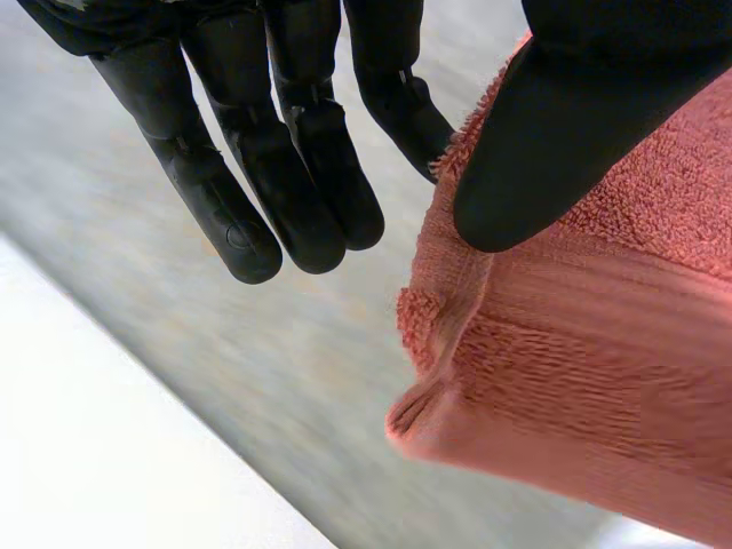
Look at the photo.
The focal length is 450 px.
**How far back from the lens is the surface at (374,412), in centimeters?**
61.7 cm

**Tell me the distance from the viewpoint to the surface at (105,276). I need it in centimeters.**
66.3 cm

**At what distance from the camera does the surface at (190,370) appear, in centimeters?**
64.3 cm

